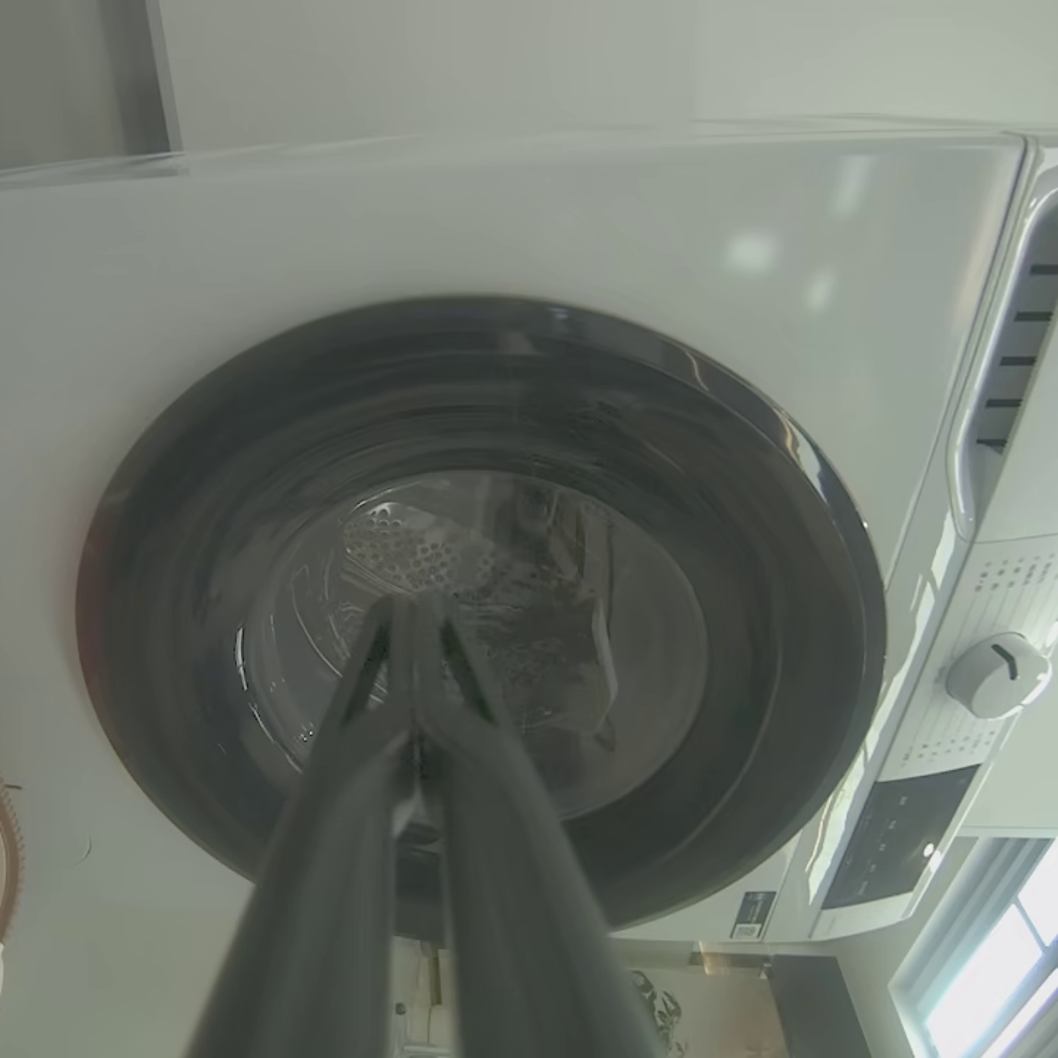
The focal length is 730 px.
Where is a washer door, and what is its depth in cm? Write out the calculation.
Location: (222, 470)
Edge pixels: (85, 546), (877, 655)
Size in pixels = √((877 - 85)² + (655 - 546)²) = 799 px
Real size ≈ 44.8 cm
Depth = focal length · real size / size in pixels = 730 · 44.8 / 799 = 40.9 cm
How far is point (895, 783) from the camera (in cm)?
53.6
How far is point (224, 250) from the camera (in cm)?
36.0
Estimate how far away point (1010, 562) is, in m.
0.439
